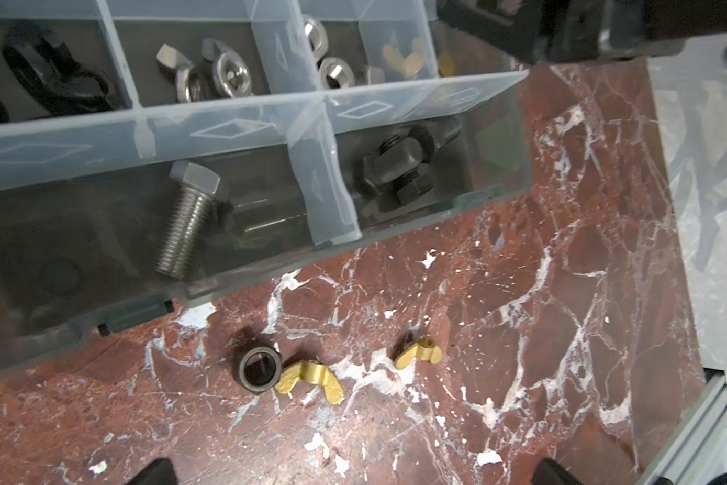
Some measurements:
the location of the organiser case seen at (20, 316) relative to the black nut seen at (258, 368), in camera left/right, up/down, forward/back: 3 inches left, 1 inch up and 2 inches back
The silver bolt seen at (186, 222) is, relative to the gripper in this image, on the left.
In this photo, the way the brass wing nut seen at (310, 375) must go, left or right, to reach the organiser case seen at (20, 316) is left.
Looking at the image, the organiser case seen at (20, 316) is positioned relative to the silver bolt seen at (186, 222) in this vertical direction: down.
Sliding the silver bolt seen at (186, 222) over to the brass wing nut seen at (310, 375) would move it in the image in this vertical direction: down.
